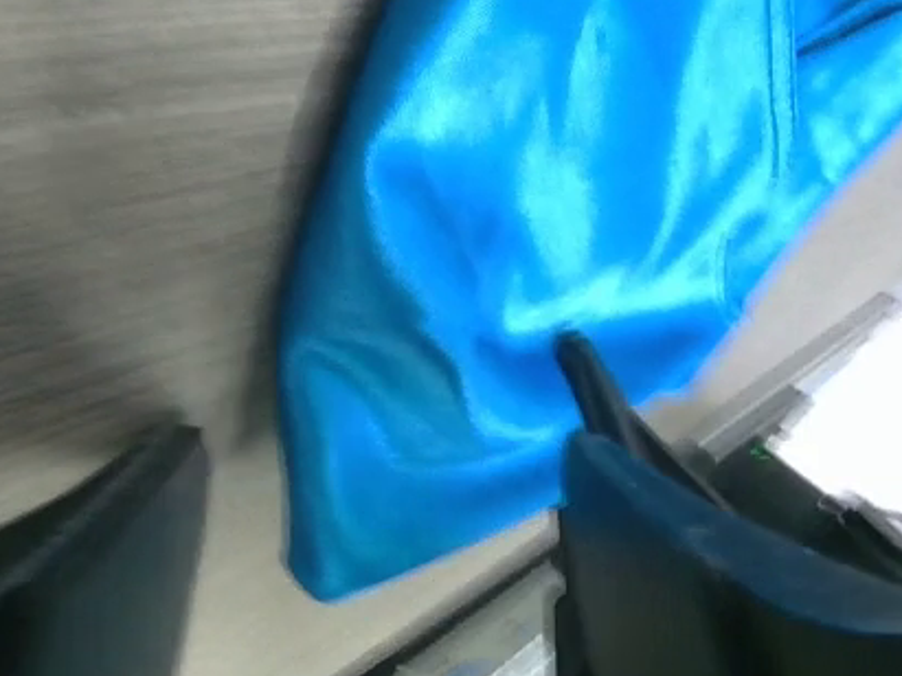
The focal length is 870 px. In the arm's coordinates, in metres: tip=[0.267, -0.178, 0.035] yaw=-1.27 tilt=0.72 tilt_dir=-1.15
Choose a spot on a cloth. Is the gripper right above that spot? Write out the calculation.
Cloth: pixel (659, 23)
Going straight down, the gripper lands at: (334, 401)
Error right in the image: about 0.085 m
Error up in the image: about 0.045 m
Image right, in the arm's axes = (cos(yaw), sin(yaw)) = (cos(-1.27), sin(-1.27)) = (0.296, -0.955)
Image up, in the arm's axes = (-sin(yaw), cos(yaw)) = (0.955, 0.296)
Move = error right * image right + error up * image up = 0.085 * (0.296, -0.955) + 0.045 * (0.955, 0.296) = (0.068, -0.068) m
Goal = tip + move = (0.267, -0.178) + (0.068, -0.068) = (0.335, -0.246) m
Length of the move = sqrt(0.068^2 + (-0.068)^2) = 0.096 m
Lined up (within 0.02 m)? 0.096 >= 0.02, so no
